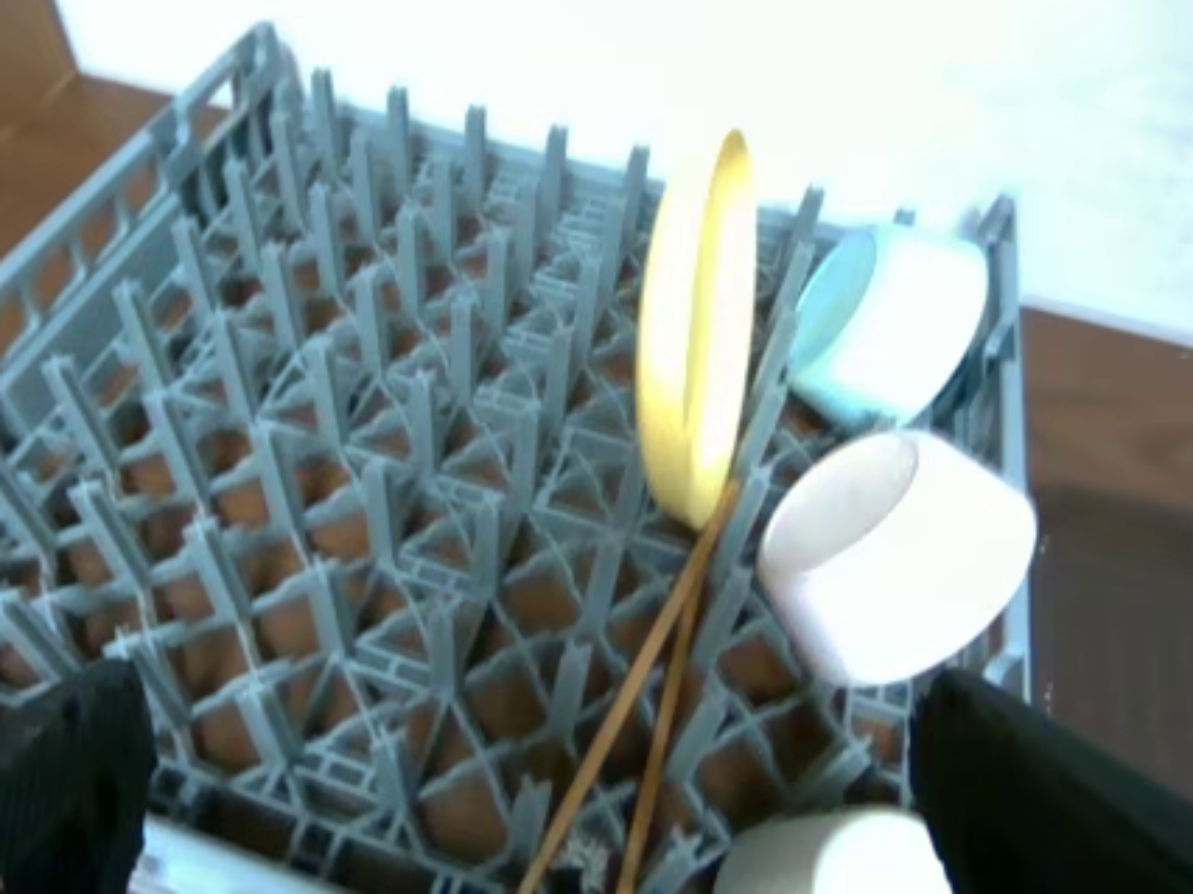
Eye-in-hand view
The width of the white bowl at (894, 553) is 105 millimetres.
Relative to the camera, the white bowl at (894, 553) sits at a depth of 343 millimetres.
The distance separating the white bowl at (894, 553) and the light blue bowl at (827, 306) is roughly 166 millimetres.
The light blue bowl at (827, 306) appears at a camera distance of 471 millimetres.
